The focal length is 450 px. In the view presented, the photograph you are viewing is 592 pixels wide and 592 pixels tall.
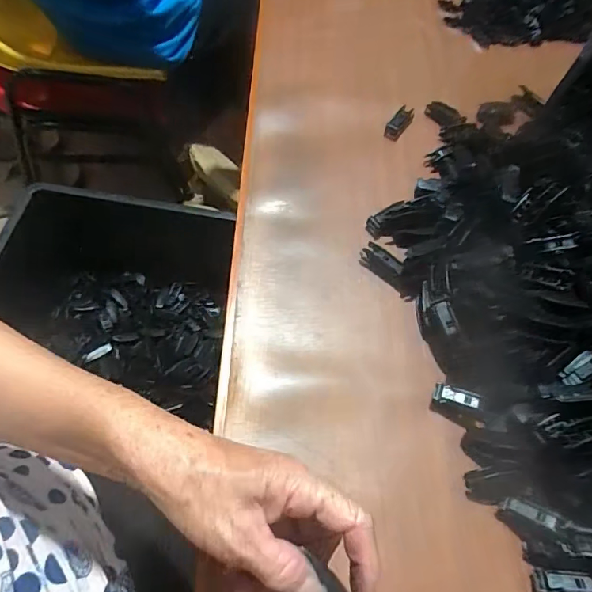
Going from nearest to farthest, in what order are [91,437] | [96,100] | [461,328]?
[91,437]
[461,328]
[96,100]

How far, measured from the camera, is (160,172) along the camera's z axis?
3.291ft

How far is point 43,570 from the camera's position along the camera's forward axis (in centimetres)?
30.3

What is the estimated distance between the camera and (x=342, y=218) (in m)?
0.46

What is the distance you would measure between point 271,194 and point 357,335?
175 mm

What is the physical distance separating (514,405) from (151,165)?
2.892 feet

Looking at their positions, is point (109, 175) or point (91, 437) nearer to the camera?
point (91, 437)

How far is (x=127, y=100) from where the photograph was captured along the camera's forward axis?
0.86 metres

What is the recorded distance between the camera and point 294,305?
40.1cm

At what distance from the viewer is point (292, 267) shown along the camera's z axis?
0.42 metres

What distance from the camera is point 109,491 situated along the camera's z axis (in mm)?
412

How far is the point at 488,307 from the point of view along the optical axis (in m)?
0.36

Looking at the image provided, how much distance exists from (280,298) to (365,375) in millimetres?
100

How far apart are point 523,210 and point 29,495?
0.50m

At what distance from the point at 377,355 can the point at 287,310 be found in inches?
3.48

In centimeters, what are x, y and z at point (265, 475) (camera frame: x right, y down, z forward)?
(-1.6, 9.2, 23.0)

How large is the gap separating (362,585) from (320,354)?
186 mm

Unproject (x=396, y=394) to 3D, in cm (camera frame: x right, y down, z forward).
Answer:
(8.5, 8.3, 37.8)

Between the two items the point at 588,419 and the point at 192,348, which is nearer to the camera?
the point at 588,419

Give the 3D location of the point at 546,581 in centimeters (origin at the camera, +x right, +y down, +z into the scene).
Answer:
(17.1, 19.5, 30.6)

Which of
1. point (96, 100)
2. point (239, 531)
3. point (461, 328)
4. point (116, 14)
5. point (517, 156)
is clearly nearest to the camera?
point (239, 531)

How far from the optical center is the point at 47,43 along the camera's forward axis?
0.82m
